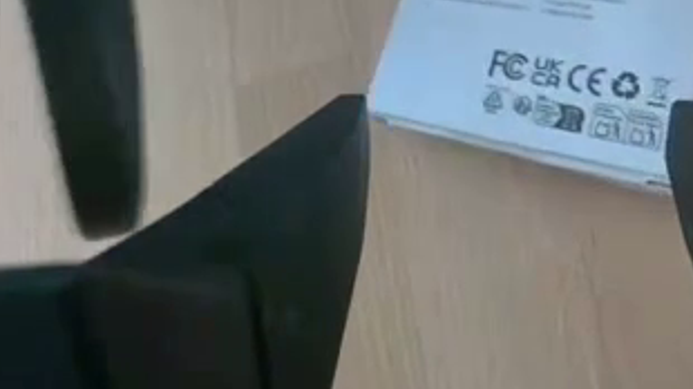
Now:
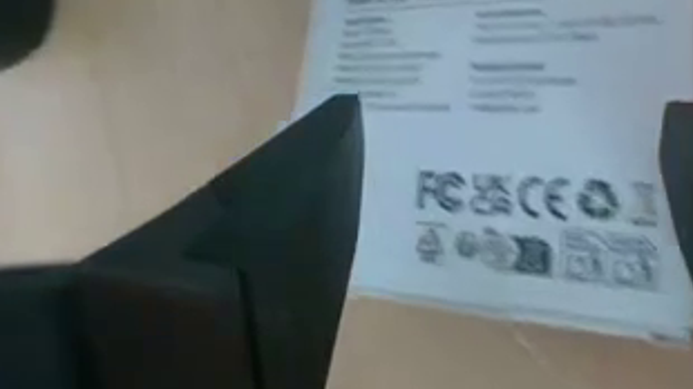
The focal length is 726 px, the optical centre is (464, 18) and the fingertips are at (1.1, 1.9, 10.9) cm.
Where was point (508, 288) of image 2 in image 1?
[547, 138]
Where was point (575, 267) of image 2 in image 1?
[601, 129]
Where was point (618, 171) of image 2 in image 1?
[645, 68]
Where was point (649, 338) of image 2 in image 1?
[643, 183]
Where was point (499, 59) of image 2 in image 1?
out of view
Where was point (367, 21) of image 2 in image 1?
out of view
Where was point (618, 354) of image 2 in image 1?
[619, 191]
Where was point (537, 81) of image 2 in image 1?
out of view
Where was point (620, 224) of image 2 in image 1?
[639, 104]
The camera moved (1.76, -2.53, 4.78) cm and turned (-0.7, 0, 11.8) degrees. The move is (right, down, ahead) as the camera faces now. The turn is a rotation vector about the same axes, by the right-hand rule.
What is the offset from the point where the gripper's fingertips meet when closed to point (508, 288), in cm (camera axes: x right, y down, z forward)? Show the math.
In image 1: (547, 138)
Lens distortion: small
Corrected for the turn = (547, 138) rotated by (0.7, 0, -11.8) degrees = (569, 110)
Parallax in y = 110 - 288 = -178 px
Pixels from centre = 110 - 18 = 92 px
Depth = (focal length * move down - pixels from centre * move ahead) / parallax = (726 * (-2.53) - 92 * 4.78) / (-178) = (-1836.78 - 439.76) / (-178) = -2276.54 / (-178) = 12.8 cm
Right of the camera = (x - centre x) * depth / focal length = (508 - 464) * 12.8 / 726 = 0.8 cm
Down from the camera = (y - centre y) * depth / focal length = (288 - 18) * 12.8 / 726 = 4.8 cm
Offset = (right, down, depth) - fingertips = (0.8, 4.8, 12.8) - (1.1, 1.9, 10.9) = (-0.3, 2.9, 1.9) cm
Between the fingers? no
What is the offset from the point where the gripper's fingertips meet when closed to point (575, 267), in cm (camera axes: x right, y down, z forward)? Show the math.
In image 1: (601, 129)
Lens distortion: small
Corrected for the turn = (601, 129) rotated by (0.7, 0, -11.8) degrees = (620, 90)
Parallax in y = 90 - 267 = -177 px
Pixels from centre = 90 - 18 = 72 px
Depth = (focal length * move down - pixels from centre * move ahead) / parallax = (726 * (-2.53) - 72 * 4.78) / (-177) = (-1836.78 - 344.16) / (-177) = -2180.94 / (-177) = 12.3 cm
Right of the camera = (x - centre x) * depth / focal length = (575 - 464) * 12.3 / 726 = 1.9 cm
Down from the camera = (y - centre y) * depth / focal length = (267 - 18) * 12.3 / 726 = 4.2 cm
Offset = (right, down, depth) - fingertips = (1.9, 4.2, 12.3) - (1.1, 1.9, 10.9) = (0.8, 2.3, 1.4) cm
Between the fingers? no
